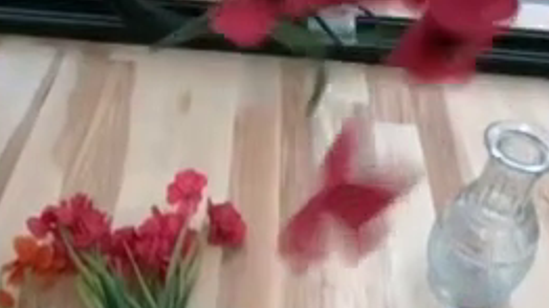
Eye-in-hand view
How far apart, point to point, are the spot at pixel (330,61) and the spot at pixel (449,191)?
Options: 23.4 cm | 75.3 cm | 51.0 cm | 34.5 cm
23.4 cm
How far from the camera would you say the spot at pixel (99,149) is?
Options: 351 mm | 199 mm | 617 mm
617 mm
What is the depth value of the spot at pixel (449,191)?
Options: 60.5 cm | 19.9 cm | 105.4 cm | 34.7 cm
60.5 cm
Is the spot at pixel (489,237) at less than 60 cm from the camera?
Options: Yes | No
Yes
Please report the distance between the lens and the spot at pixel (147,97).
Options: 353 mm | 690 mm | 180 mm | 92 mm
690 mm
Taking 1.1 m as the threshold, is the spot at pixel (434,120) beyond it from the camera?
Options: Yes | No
No
